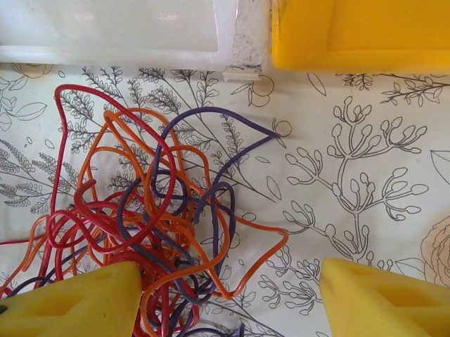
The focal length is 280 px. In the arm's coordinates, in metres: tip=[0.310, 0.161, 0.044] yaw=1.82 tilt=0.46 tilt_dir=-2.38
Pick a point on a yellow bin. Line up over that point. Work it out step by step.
Yellow bin: at (351, 34)
Spot straight below the gripper: (246, 243)
Gap right in the image ≈ 0.036 m
Gap up in the image ≈ 0.073 m
Image right, in the arm's axes = (cos(yaw), sin(yaw)) = (cos(1.82), sin(1.82)) = (-0.247, 0.969)
Image up, in the arm's axes = (-sin(yaw), cos(yaw)) = (-0.969, -0.247)
Move = gap right × image right + gap up × image up = 0.036 × (-0.247, 0.969) + 0.073 × (-0.969, -0.247) = (-0.080, 0.017) m
Goal = tip + move = (0.310, 0.161) + (-0.080, 0.017) = (0.230, 0.178) m
Length of the move = √((-0.080)² + 0.017²) = 0.082 m
Already lined up (within 0.02 m)? 0.082 ≥ 0.02, so no
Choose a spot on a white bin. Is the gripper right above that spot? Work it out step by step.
White bin: at (112, 28)
Spot straight below the gripper: (246, 243)
Gap right in the image ≈ -0.037 m
Gap up in the image ≈ 0.084 m
Image right, in the arm's axes = (cos(yaw), sin(yaw)) = (cos(1.82), sin(1.82)) = (-0.247, 0.969)
Image up, in the arm's axes = (-sin(yaw), cos(yaw)) = (-0.969, -0.247)
Move = gap right × image right + gap up × image up = -0.037 × (-0.247, 0.969) + 0.084 × (-0.969, -0.247) = (-0.072, -0.057) m
Goal = tip + move = (0.310, 0.161) + (-0.072, -0.057) = (0.238, 0.104) m
Length of the move = √((-0.072)² + (-0.057)²) = 0.092 m
Lined up (within 0.02 m)? 0.092 ≥ 0.02, so no
